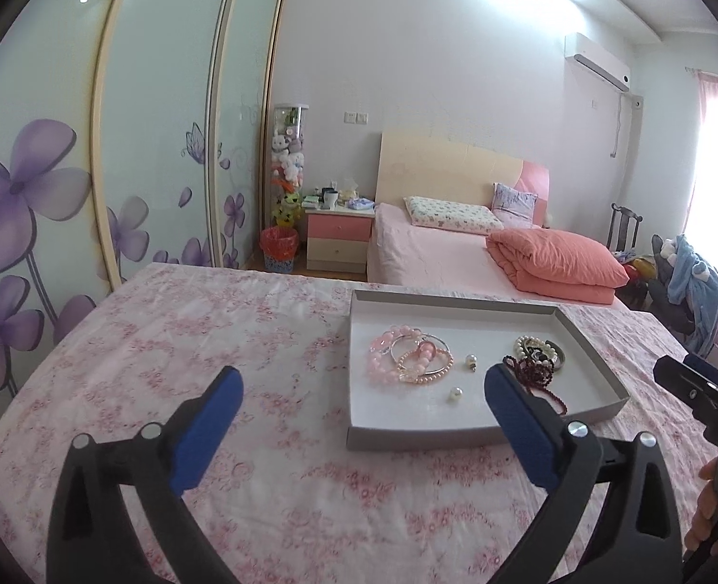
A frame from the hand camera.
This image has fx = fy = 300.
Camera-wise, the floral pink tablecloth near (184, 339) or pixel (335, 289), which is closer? The floral pink tablecloth near (184, 339), it seems.
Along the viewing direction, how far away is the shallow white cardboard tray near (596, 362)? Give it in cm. I'd estimate 28.7cm.
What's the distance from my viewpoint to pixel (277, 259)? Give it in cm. Estimated at 193.6cm.
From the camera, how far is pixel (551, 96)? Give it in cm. Somewhere near 171.1cm.
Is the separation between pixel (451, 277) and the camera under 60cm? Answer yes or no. no
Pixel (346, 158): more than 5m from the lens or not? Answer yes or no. no
